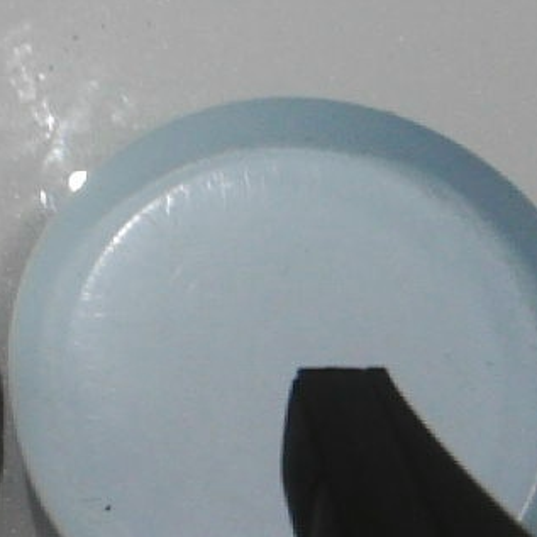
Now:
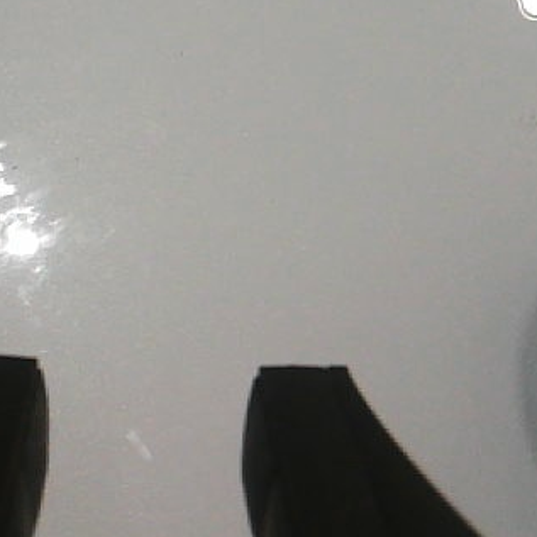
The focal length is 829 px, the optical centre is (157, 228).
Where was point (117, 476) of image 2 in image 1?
[219, 383]
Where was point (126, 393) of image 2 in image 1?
[223, 287]
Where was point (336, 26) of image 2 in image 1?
out of view
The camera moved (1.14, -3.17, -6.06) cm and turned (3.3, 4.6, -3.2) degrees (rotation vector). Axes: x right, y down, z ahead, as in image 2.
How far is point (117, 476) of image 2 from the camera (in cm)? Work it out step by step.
In image 1: (219, 383)
Lens distortion: small
Without the rotation = (219, 383) rotated by (-3.3, -4.6, 3.2) degrees = (143, 434)
Shift in y = 434 - 476 = -42 px
Pixels from centre = 434 - 228 = 206 px
Depth = (focal length * move down - pixels from centre * move ahead) / shift = (829 * (-3.17) - 206 * (-6.06)) / (-42) = (-2627.93 - (-1248.36)) / (-42) = -1379.57 / (-42) = 32.8 cm
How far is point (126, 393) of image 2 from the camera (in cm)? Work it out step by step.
In image 1: (223, 287)
Lens distortion: small
Without the rotation = (223, 287) rotated by (-3.3, -4.6, 3.2) degrees = (152, 337)
Shift in y = 337 - 393 = -56 px
Pixels from centre = 337 - 228 = 109 px
Depth = (focal length * move down - pixels from centre * move ahead) / shift = (829 * (-3.17) - 109 * (-6.06)) / (-56) = (-2627.93 - (-660.54)) / (-56) = -1967.39 / (-56) = 35.1 cm
